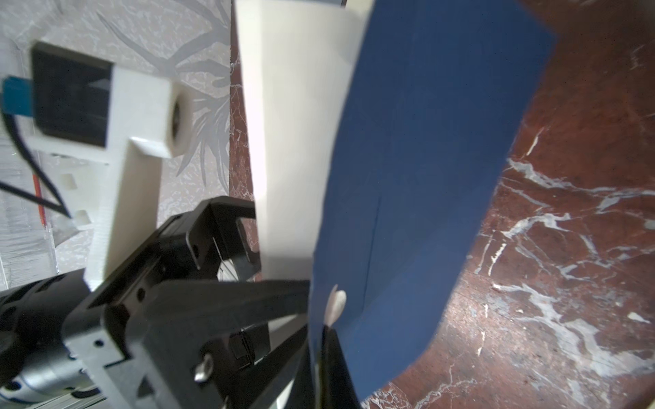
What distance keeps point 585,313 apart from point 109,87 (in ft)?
1.024

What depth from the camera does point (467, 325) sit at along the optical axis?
0.231 m

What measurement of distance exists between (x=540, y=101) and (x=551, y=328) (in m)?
0.169

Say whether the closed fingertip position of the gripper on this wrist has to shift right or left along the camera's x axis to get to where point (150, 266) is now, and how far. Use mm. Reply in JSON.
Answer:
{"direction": "left", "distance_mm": 81}

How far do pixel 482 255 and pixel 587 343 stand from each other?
0.084 m

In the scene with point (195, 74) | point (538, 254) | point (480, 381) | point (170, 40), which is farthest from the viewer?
point (195, 74)

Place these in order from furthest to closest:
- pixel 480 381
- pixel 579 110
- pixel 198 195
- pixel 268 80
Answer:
pixel 198 195, pixel 480 381, pixel 579 110, pixel 268 80

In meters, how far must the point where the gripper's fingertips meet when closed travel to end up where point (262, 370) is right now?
0.031

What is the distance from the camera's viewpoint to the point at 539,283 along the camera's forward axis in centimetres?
18.8

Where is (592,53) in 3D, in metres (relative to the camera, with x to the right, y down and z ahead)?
(0.184, -0.096, 0.155)

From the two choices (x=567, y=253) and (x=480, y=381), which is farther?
(x=480, y=381)

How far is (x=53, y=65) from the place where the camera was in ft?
0.265

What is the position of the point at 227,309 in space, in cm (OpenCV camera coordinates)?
(-3.2, 3.3, 7.8)

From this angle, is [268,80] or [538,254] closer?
[268,80]

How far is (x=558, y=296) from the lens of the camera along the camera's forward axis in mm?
181

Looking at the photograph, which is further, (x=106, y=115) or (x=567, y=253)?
(x=567, y=253)

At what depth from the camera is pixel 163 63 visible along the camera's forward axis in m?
0.495

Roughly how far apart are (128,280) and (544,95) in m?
0.285

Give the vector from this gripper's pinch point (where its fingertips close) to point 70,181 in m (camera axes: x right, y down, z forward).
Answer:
(-0.113, -0.061, 0.009)

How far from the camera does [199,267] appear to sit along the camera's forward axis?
0.129 m

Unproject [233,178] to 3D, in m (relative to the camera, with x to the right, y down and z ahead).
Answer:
(-0.225, -0.066, 0.597)

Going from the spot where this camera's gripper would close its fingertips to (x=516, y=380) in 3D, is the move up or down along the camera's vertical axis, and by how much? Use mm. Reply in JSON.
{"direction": "down", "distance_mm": 96}

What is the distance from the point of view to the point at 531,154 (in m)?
0.183

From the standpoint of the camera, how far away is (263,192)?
8.8 centimetres

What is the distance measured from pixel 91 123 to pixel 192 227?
6.2cm

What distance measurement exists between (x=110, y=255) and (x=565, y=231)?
28.5 cm

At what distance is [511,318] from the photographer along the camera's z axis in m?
0.205
